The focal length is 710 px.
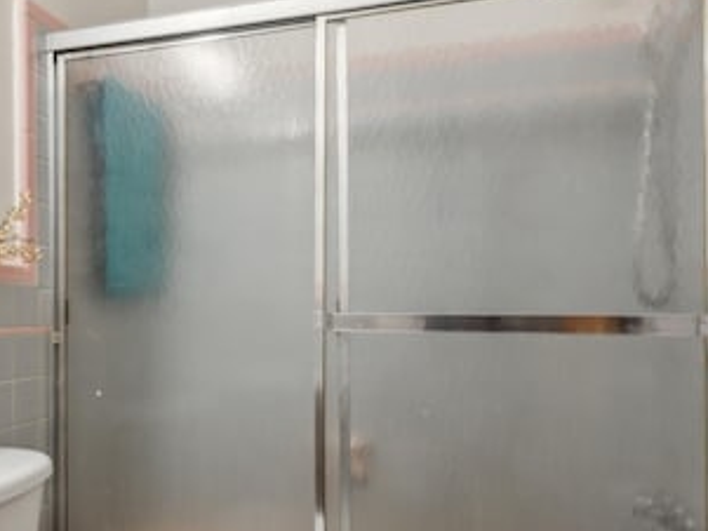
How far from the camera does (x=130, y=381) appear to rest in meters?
1.69

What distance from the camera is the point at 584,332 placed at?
152 cm

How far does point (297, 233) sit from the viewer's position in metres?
1.63

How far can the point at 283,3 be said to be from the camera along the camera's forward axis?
1659 millimetres

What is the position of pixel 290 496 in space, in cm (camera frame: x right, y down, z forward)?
(-15, 53, 160)

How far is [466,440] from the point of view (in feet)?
5.06

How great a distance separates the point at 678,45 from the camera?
5.04 feet

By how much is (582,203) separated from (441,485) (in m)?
0.63

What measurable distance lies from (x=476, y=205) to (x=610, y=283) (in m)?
0.29

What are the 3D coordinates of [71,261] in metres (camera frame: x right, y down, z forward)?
(-0.72, -0.01, 1.73)

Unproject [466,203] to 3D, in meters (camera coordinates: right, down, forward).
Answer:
(0.22, -0.12, 1.57)

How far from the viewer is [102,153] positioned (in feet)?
5.72

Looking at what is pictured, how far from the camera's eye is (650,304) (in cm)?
151

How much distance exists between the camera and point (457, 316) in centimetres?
156

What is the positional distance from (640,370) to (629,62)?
59 centimetres

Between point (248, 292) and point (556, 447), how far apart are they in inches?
28.3

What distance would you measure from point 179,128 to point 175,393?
0.64m

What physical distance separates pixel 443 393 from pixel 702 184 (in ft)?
2.00
